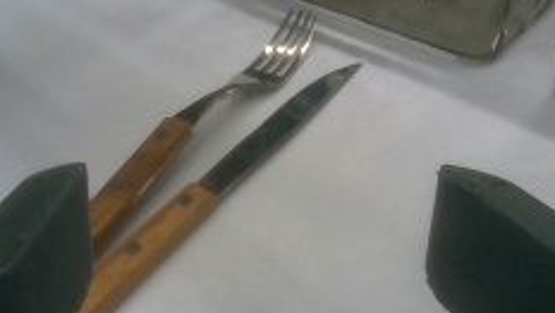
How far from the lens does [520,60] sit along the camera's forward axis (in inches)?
9.91

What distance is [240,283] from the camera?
0.18 meters

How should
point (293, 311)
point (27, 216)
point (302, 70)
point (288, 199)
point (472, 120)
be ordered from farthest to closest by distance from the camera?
point (302, 70), point (472, 120), point (288, 199), point (293, 311), point (27, 216)

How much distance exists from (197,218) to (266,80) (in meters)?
0.09

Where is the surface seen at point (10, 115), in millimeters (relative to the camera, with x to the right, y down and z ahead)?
(-140, -21, 257)

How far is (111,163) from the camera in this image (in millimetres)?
227

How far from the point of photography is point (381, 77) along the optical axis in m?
0.25

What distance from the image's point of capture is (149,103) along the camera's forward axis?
254mm

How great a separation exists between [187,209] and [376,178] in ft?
0.24

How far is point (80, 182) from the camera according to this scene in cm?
9.2

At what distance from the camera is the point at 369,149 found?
220 millimetres

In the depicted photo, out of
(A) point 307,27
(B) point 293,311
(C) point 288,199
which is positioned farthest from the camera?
(A) point 307,27

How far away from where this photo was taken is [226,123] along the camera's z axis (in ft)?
0.79

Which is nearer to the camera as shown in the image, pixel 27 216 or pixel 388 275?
pixel 27 216

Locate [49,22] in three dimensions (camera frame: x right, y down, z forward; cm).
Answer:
(-14.8, -8.7, 32.2)

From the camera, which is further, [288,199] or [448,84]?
[448,84]

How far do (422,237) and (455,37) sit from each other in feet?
0.35

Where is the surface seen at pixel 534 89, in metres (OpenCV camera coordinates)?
(0.109, -0.029, 0.238)

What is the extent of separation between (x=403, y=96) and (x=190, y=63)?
0.11m

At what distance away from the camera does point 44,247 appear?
0.07 m

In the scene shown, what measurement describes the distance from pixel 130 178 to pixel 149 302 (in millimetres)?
48

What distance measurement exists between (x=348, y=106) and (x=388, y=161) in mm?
38

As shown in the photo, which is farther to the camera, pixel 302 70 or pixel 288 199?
pixel 302 70
